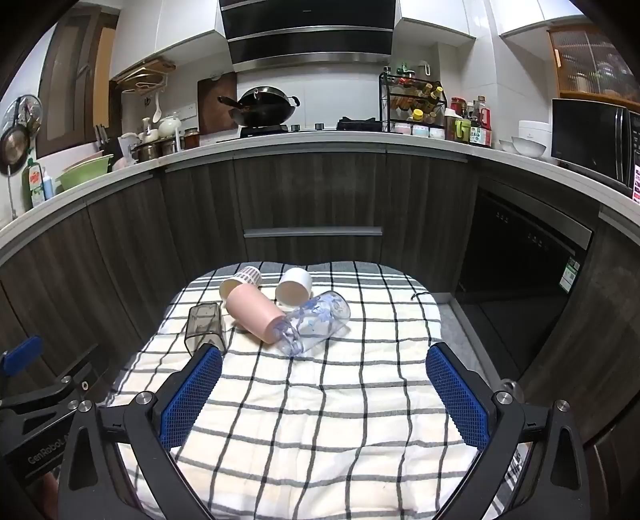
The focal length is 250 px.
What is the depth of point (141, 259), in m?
0.81
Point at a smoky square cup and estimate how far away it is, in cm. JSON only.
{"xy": [204, 328], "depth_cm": 37.1}
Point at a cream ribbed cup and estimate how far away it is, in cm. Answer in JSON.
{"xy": [240, 282], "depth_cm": 46.1}
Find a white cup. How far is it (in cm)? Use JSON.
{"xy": [294, 286], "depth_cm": 46.6}
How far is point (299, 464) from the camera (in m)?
0.23
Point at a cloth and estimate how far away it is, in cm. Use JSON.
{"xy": [320, 420], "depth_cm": 28.6}
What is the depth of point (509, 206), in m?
0.64
